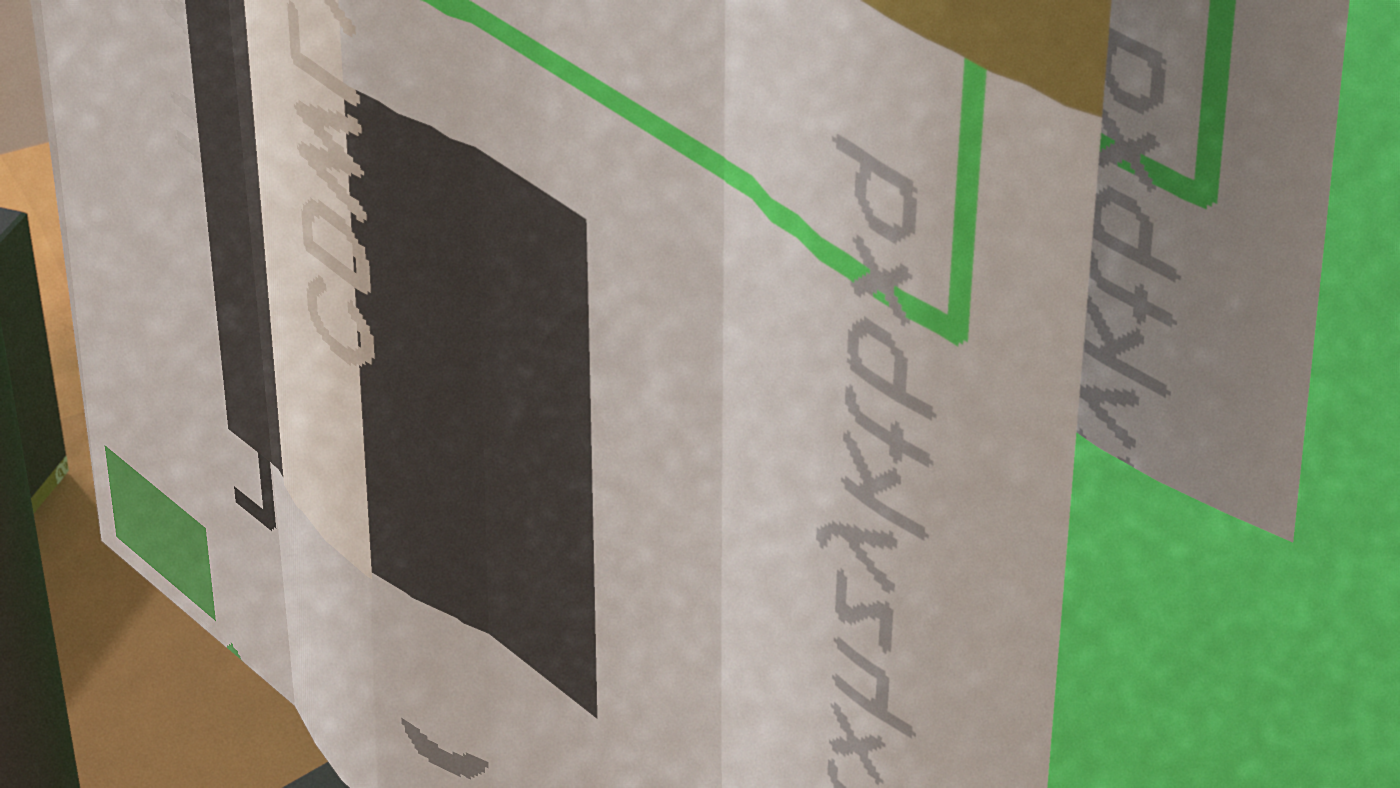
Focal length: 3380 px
Q1. Can you estimate how far pixel (202, 290) is from pixel (428, 215)? Report lengths in cm. Digits only.
A1. 6.3

Q2. Tell me the distance from the camera to pixel (930, 262). Report lengths in cm. Digits only.
A2. 30.6

Q3. distance between pixel (685, 166) and pixel (1143, 743)? Report lengths in cm. Digits only.
A3. 30.5

Q4. How far does pixel (1204, 586) lie from the point of view of this shot? Report lengths in cm. Digits only.
A4. 58.1

Q5. Ranking pixel (1143, 743) and pixel (428, 215) by distance from the camera, which comes out farther?
A5. pixel (1143, 743)

Q6. Depth estimate for pixel (199, 321), please. Report lengths in cm. Digits only.
A6. 43.4

Q7. What is the depth value of pixel (202, 290)? Report lengths in cm. Digits only.
A7. 42.9

Q8. What's the z-distance of pixel (685, 166) from the camera? Report lengths in cm. Digits only.
A8. 33.5

